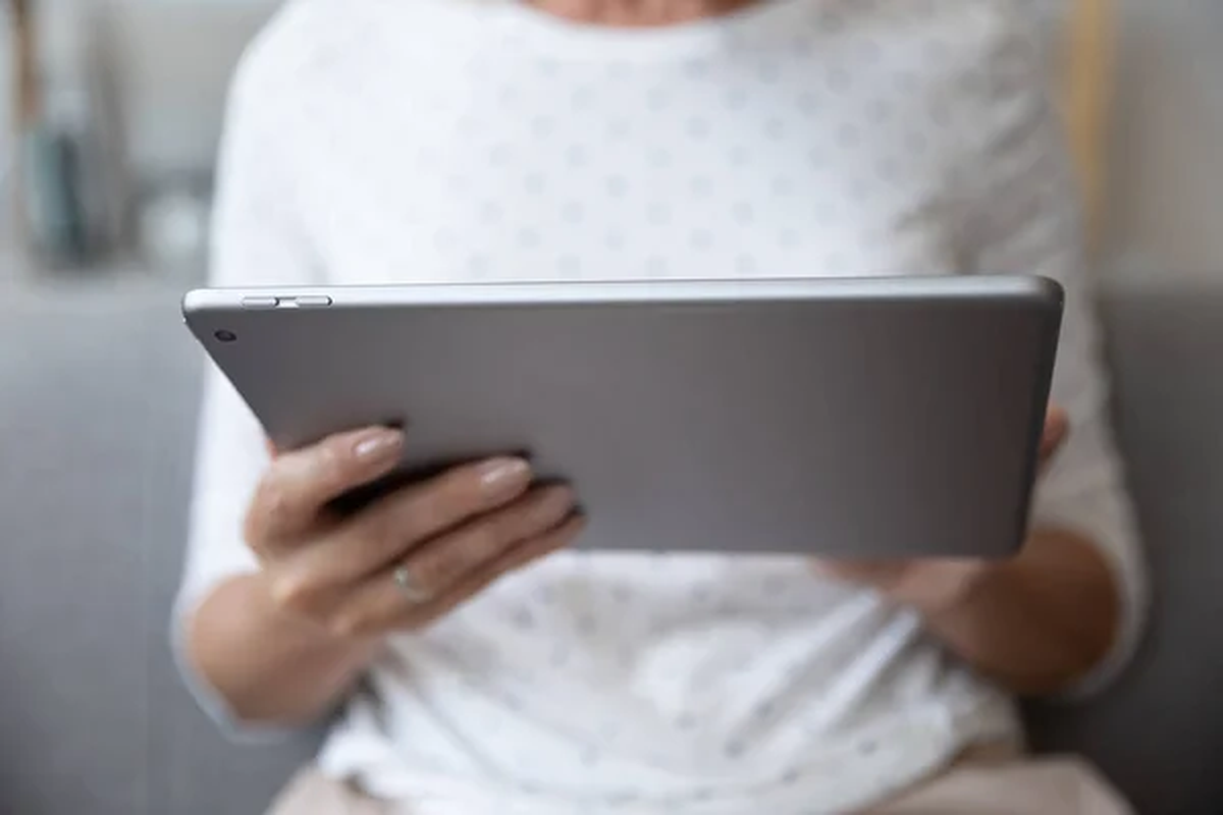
The distance between the lens and the tablet computer seen at [685, 398] is 26 inches.
The point at [21, 473] has a depth from the camera of 36 inches.
Checking the point at [1087, 559] against the point at [288, 422], the farther from the camera turns out to be the point at [1087, 559].
From the lens, the point at [838, 575] is about 31 inches away.
